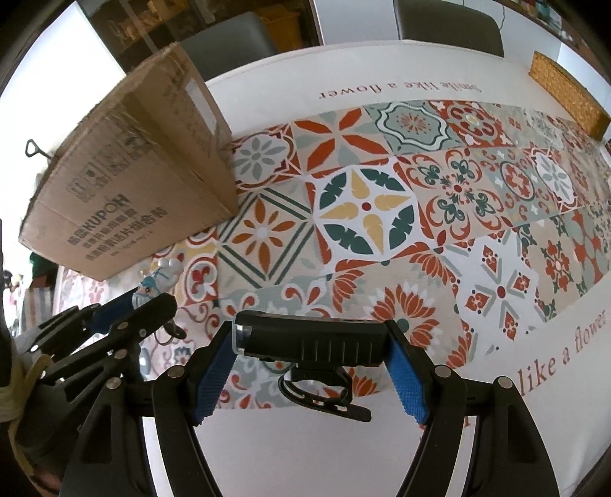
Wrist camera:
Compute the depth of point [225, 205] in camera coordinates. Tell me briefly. Looks like 7.5 inches.
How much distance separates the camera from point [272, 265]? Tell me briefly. About 7.4 inches.
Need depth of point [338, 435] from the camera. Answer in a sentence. It's 5.2 inches away.
